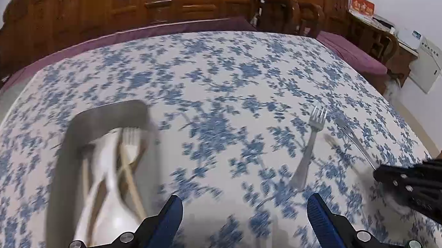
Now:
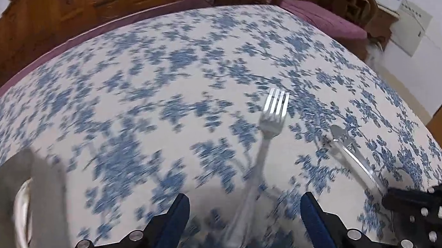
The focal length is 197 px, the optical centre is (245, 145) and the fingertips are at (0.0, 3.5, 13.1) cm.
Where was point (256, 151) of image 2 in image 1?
[308, 138]
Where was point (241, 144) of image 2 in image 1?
[298, 132]
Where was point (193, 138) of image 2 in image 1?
[268, 123]
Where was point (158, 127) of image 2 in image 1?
[242, 112]
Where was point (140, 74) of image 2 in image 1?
[217, 74]
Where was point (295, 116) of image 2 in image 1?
[330, 121]
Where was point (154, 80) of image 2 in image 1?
[231, 81]
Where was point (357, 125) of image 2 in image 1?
[371, 134]
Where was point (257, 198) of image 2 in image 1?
[309, 163]
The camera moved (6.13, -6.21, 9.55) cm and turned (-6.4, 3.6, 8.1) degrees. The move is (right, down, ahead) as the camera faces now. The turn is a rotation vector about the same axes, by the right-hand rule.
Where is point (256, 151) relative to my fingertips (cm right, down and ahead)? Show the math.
In image 1: (308, 138)
Lens distortion: small
With the camera's turn undone = (308, 138) rotated by (6.4, -3.6, -8.1) degrees = (292, 108)
Disparity in y = 108 - 151 = -43 px
Pixels from centre = 108 - 145 = -37 px
Depth = (focal length * move down - pixels from centre * move ahead) / disparity = (197 * (-6.21) - (-37) * 9.55) / (-43) = (-1223.37 - (-353.35)) / (-43) = -870.02 / (-43) = 20.2 cm
Right of the camera = (x - centre x) * depth / focal length = (256 - 245) * 20.2 / 197 = 1.1 cm
Down from the camera = (y - centre y) * depth / focal length = (151 - 145) * 20.2 / 197 = 0.6 cm
From the fingertips = (right, down, depth) - fingertips = (1.1, 0.6, 20.2) - (0.0, 3.5, 13.1) = (1.1, -2.9, 7.1) cm
Between the fingers? no
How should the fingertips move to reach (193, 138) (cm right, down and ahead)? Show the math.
In image 1: (268, 123)
Lens distortion: small
With the camera's turn undone = (268, 123) rotated by (6.4, -3.6, -8.1) degrees = (251, 98)
Disparity in x = 251 - 193 = 58 px
Pixels from centre = 251 - 245 = 6 px
Depth = (focal length * move right - pixels from centre * move ahead) / disparity = (197 * 6.13 - 6 * 9.55) / 58 = (1207.61 - 57.3) / 58 = 1150.31 / 58 = 19.8 cm
Right of the camera ≈ -5.4 cm
Down from the camera ≈ -0.8 cm
From the fingertips = (right, down, depth) - fingertips = (-5.4, -0.8, 19.8) - (0.0, 3.5, 13.1) = (-5.4, -4.3, 6.7) cm
Between the fingers? no
